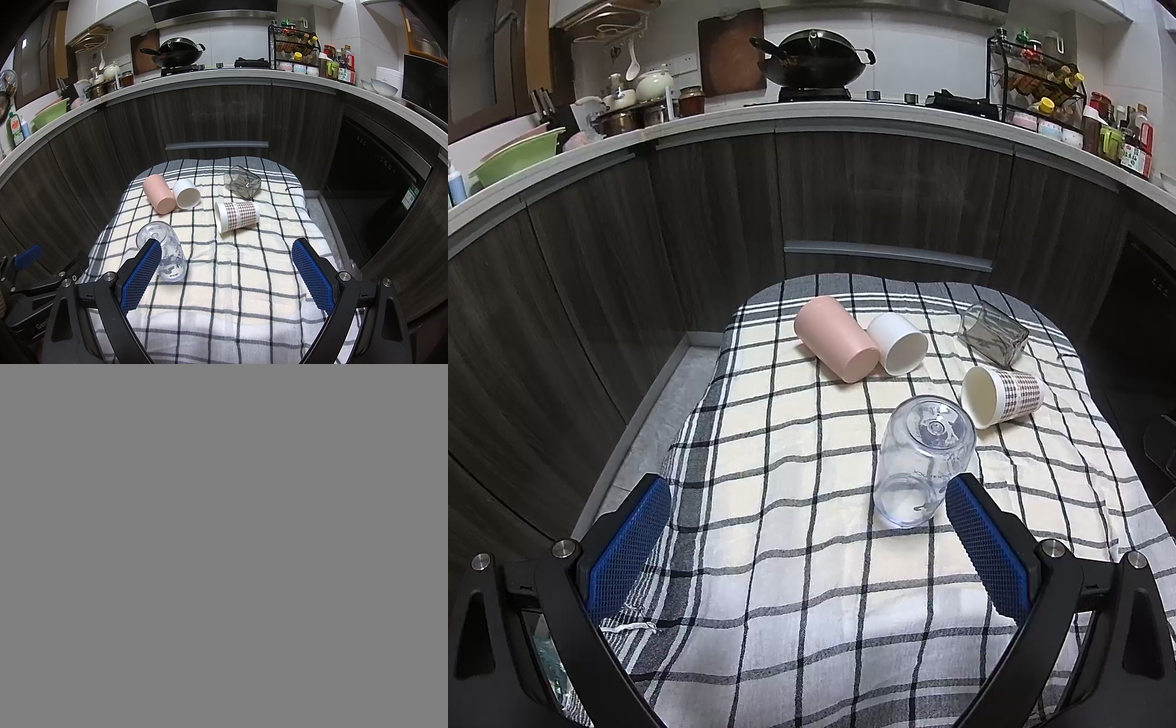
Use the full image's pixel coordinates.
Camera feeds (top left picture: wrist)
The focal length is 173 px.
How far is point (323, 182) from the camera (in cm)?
101.0
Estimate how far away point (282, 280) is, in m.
0.295
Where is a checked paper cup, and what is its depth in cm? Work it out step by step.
Position in the image: (237, 216)
Endpoints: (235, 202), (239, 228)
Span in pixels = sqrt((239 - 235)^2 + (228 - 202)^2) = 26 px
True span ≈ 5.9 cm
Distance from the camera = focal length * true span / span in pixels = 173 * 5.9 / 26 = 39.3 cm
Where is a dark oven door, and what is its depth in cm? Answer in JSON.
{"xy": [372, 196], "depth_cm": 53.0}
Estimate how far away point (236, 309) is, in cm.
25.8
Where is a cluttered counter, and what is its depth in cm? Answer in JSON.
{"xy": [224, 76], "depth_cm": 65.9}
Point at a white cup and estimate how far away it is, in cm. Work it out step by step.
Position in the image: (186, 194)
Endpoints: (181, 179), (191, 208)
Span in pixels = sqrt((191 - 181)^2 + (208 - 179)^2) = 31 px
True span ≈ 8.4 cm
Distance from the camera = focal length * true span / span in pixels = 173 * 8.4 / 31 = 46.9 cm
